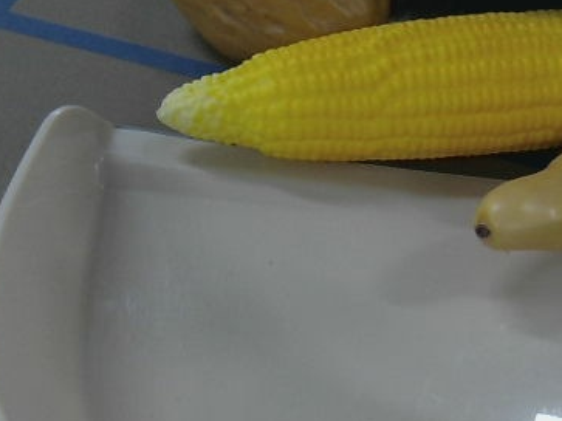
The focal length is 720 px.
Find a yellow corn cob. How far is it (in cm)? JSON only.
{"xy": [460, 85], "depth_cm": 23.9}
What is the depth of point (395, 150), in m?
0.243
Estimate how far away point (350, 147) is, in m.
0.240
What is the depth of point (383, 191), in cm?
25.6
